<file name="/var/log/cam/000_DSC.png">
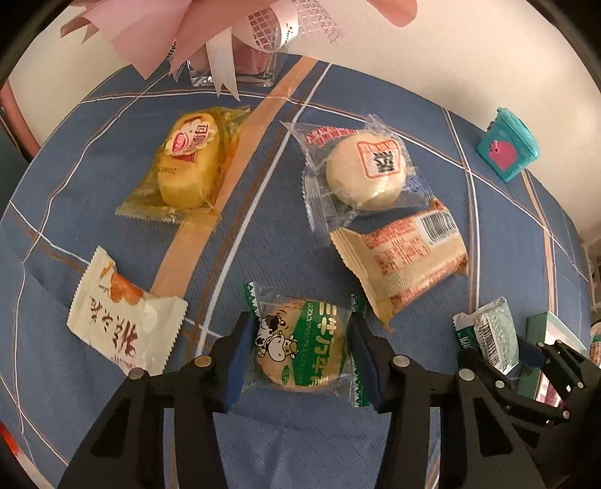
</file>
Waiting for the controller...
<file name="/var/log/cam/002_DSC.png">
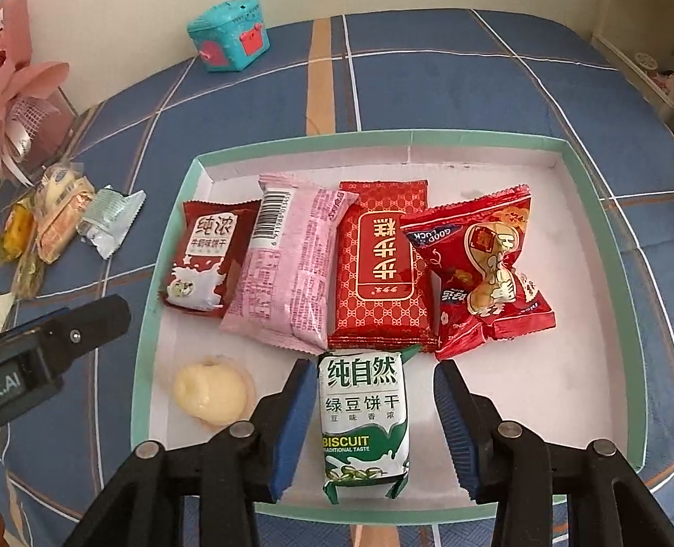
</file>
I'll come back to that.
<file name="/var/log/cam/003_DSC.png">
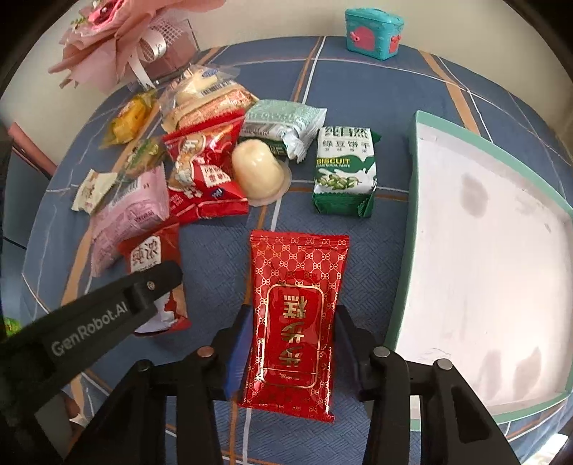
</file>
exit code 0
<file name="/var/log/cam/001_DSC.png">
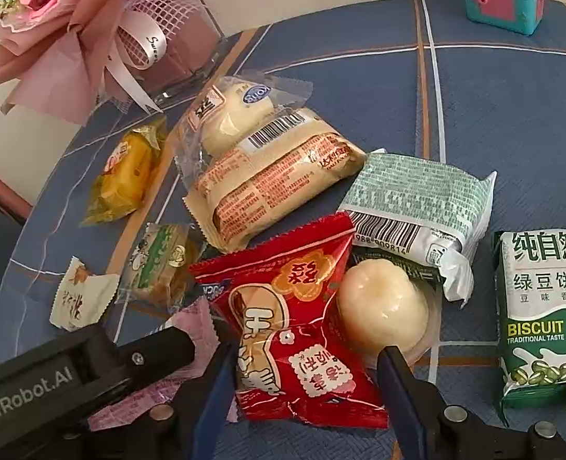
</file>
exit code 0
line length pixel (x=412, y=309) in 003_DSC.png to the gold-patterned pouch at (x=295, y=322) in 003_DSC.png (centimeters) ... 7.6
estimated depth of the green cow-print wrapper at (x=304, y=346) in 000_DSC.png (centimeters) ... 10.4
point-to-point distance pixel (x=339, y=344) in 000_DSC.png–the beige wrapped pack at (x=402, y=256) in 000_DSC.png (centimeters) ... 5.8
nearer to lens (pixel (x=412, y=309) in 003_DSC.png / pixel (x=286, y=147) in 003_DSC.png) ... pixel (x=412, y=309) in 003_DSC.png
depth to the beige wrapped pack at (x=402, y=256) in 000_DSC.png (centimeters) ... 11.8
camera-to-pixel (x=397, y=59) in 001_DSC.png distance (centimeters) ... 21.9
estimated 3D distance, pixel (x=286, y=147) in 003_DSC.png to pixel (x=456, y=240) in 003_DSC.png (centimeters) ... 14.7
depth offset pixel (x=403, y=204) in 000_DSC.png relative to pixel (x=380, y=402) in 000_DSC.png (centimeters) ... 7.6
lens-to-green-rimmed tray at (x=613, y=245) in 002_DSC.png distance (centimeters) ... 15.1
